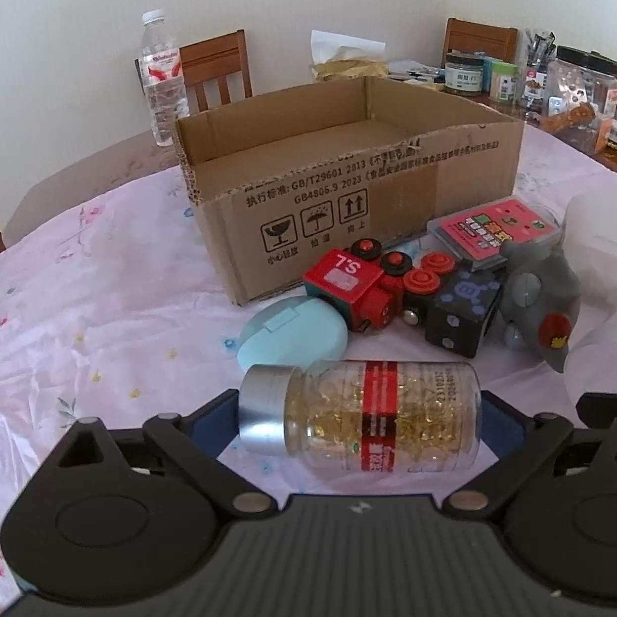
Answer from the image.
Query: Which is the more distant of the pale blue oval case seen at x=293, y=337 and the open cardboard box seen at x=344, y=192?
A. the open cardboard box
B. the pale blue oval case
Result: A.
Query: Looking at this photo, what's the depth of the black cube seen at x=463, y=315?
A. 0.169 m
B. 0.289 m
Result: A.
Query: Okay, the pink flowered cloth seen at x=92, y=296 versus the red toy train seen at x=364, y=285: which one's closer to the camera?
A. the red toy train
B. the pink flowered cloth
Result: A.
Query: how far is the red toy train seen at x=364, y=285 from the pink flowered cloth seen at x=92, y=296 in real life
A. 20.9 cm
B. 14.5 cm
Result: A.
